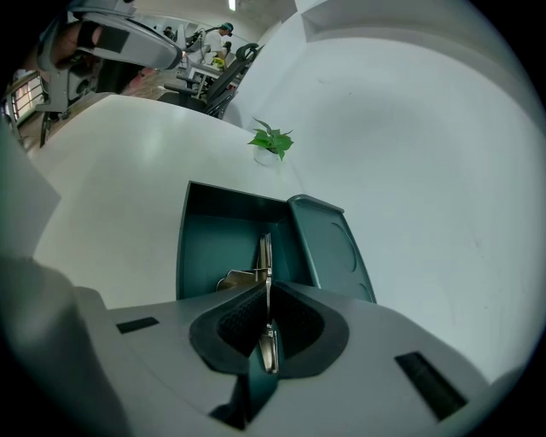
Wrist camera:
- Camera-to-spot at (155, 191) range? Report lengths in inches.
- Around 5.3 inches.
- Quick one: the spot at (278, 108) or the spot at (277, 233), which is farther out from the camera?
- The more distant is the spot at (278, 108).
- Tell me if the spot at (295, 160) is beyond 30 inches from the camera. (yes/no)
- no
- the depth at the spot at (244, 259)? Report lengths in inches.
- Around 6.3 inches.
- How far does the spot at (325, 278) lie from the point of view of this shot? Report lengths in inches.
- The spot at (325, 278) sits about 5.1 inches away.
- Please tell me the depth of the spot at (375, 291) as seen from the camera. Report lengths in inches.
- I'd say 6.9 inches.
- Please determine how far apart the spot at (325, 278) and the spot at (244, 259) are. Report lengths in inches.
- Roughly 4.0 inches in a straight line.
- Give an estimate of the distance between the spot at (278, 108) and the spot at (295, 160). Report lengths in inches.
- My estimate is 16.0 inches.
